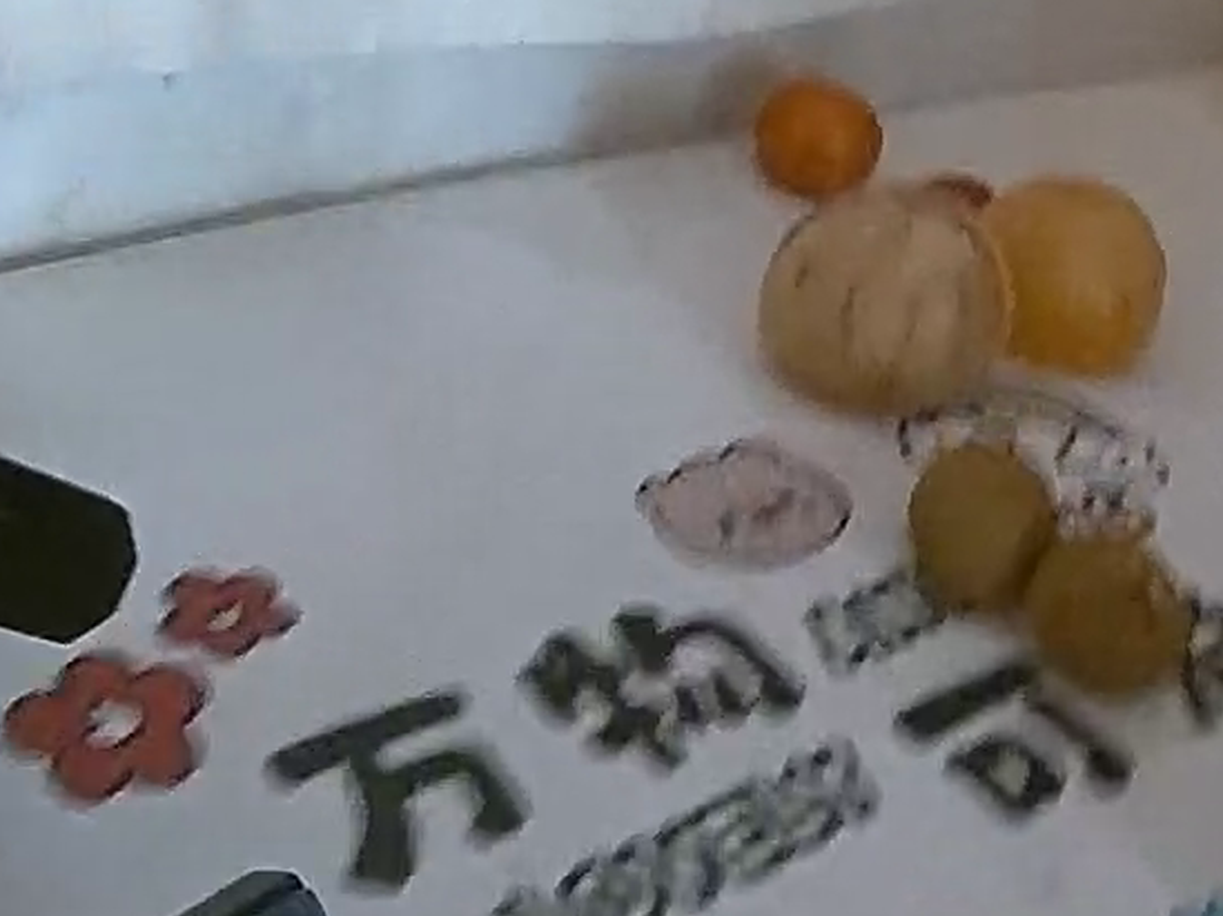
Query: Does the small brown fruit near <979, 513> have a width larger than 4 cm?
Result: no
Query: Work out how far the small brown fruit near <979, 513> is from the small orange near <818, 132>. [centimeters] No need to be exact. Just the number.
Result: 15
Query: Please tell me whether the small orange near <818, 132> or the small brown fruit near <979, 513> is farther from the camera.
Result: small orange
